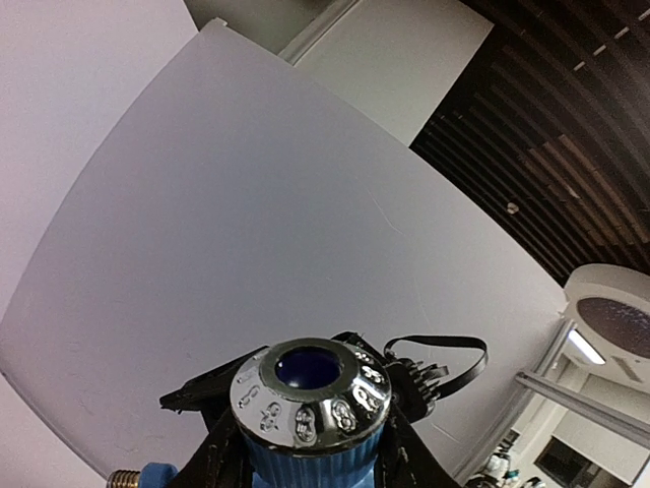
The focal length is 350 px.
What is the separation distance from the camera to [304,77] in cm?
65.8

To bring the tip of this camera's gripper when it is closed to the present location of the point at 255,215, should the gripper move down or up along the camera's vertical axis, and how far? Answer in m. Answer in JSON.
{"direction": "up", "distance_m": 0.094}

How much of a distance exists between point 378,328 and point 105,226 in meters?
0.58

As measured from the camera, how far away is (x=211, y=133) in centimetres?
64.1

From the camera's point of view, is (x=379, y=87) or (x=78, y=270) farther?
(x=379, y=87)

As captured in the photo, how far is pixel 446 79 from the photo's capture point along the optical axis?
48.67 inches

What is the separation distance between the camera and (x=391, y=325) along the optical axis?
2.084ft

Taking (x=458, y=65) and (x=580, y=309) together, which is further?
(x=580, y=309)

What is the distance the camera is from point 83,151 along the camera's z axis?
0.59 meters

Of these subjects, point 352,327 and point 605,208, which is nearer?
point 352,327

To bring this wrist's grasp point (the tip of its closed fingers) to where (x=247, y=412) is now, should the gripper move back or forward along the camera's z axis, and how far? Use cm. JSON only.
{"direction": "back", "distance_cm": 2.5}

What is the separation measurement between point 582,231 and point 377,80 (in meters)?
2.00

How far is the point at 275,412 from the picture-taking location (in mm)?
68

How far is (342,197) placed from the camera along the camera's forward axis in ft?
2.12

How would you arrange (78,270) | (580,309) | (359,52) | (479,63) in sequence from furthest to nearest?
(580,309), (479,63), (359,52), (78,270)

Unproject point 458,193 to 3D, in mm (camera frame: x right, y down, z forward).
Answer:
(288, -89, 659)

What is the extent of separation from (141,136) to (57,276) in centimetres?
35.4

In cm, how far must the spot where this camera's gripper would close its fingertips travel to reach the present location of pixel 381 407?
3.0

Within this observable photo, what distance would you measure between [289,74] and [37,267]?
700mm

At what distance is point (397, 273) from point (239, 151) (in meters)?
0.38

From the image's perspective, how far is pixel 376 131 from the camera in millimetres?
658

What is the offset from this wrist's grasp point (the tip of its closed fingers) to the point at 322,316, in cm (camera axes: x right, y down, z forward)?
(1.0, 9.4, 53.6)

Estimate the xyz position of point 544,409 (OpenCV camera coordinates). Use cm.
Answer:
(319.7, 240.1, 371.4)

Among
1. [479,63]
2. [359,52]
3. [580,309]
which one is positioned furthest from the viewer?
[580,309]

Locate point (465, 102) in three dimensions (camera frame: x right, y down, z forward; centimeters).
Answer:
(96.5, -87.8, 198.8)

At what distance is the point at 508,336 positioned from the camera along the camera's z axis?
0.65 meters

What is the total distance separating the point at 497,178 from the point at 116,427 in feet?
8.96
